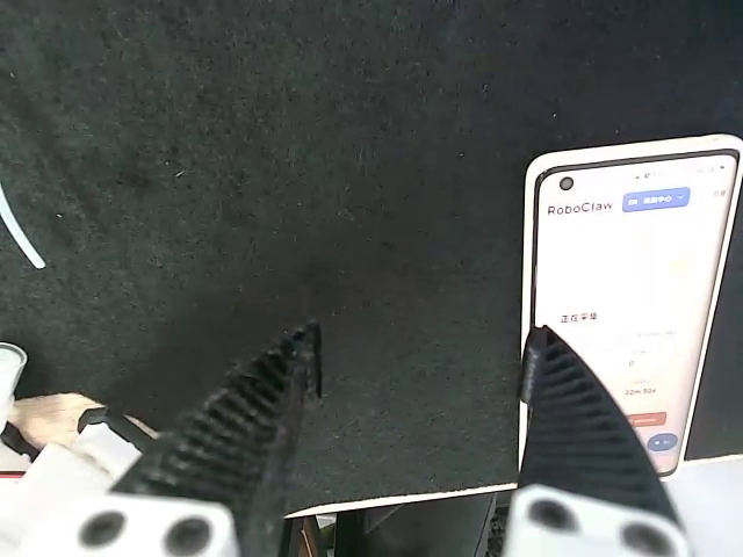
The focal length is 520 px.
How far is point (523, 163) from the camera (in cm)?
18.7
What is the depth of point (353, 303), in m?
0.214
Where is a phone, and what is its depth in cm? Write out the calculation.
Pixel: (628, 223)
Opposite edges: (523, 270), (715, 309)
Size in pixels = √((715 - 523)² + (309 - 270)²) = 196 px
Real size ≈ 7.7 cm
Distance from the camera = focal length × real size / size in pixels = 520 × 7.7 / 196 = 20.4 cm
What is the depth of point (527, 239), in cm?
19.8
